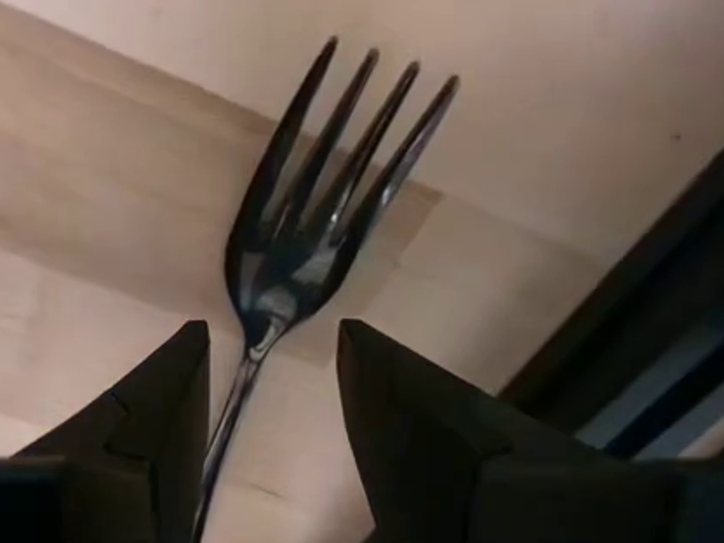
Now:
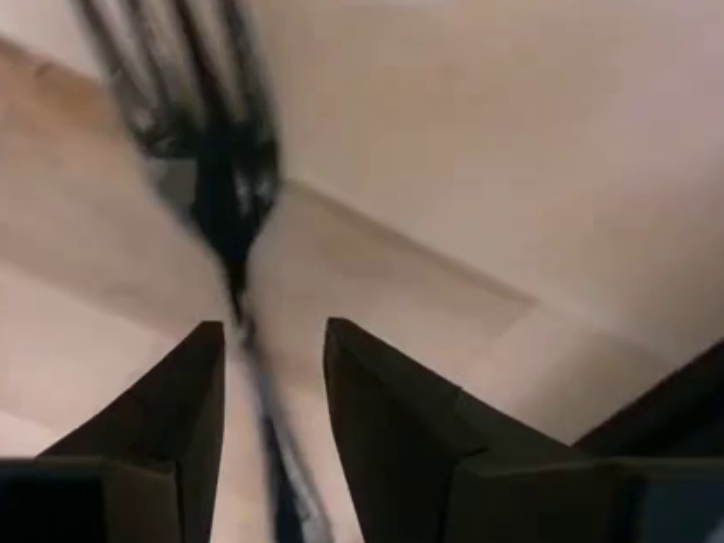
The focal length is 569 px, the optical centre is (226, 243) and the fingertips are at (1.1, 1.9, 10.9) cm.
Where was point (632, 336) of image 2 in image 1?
[556, 229]
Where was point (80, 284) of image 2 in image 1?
out of view
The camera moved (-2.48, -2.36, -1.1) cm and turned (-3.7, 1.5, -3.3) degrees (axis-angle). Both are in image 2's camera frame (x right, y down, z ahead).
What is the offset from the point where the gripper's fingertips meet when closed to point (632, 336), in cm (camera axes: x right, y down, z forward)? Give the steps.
Match in image 1: (556, 229)
Lens distortion: small
Corrected for the turn = (556, 229) rotated by (3.7, -1.5, 3.3) degrees = (539, 211)
Parallax in y = 211 - 336 = -125 px
Pixels from centre = 211 - 243 = -32 px
Depth = (focal length · move down - pixels from centre · move ahead) / parallax = (569 · (-2.36) - (-32) · (-1.1)) / (-125) = (-1342.84 - 35.2) / (-125) = -1378.04 / (-125) = 11.0 cm
Right of the camera ≈ 8.0 cm
Down from the camera ≈ 1.8 cm
Offset = (right, down, depth) - fingertips = (8.0, 1.8, 11.0) - (1.1, 1.9, 10.9) = (6.9, -0.1, 0.1) cm
Between the fingers? no
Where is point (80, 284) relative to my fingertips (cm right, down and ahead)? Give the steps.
Match in image 1: out of view, so can't triangulate
Depth ≈ 11.5 cm
Right of the camera = (x - centre x) · depth / focal length = (80 - 226) · 11.5 / 569 = -3.0 cm
Down from the camera = (y - centre y) · depth / focal length = (284 - 243) · 11.5 / 569 = 0.8 cm
Offset = (right, down, depth) - fingertips = (-3.0, 0.8, 11.5) - (1.1, 1.9, 10.9) = (-4.1, -1.1, 0.6) cm
Between the fingers? maybe
